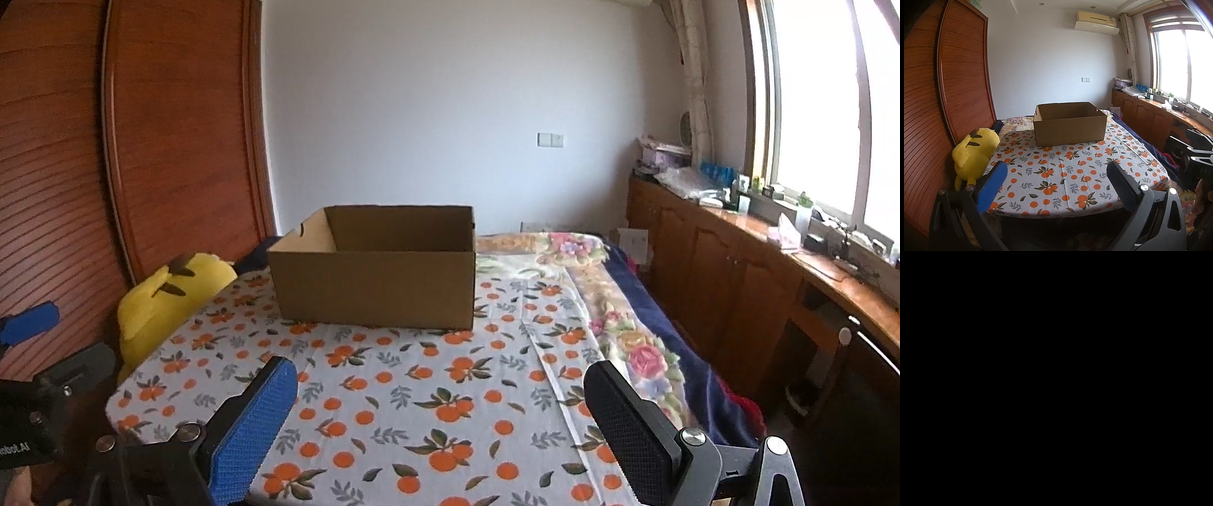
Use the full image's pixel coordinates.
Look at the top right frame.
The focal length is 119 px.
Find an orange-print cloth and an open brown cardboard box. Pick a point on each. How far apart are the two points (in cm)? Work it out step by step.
Orange-print cloth: pixel (1068, 173), depth ≈ 35.7 cm
Open brown cardboard box: pixel (1070, 127), depth ≈ 46.8 cm
Gap in the image plane ≈ 14.9 cm
Depth gap = 46.8 − 35.7 = 11.1 cm
Total distance = √(gap in the image plane² + depth gap²) = √(14.9² + 11.1²) = 18.6 cm
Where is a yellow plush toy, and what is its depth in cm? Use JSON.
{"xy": [974, 152], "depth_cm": 54.1}
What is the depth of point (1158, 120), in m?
1.102
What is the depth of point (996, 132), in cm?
104.0
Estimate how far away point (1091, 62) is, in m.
1.964
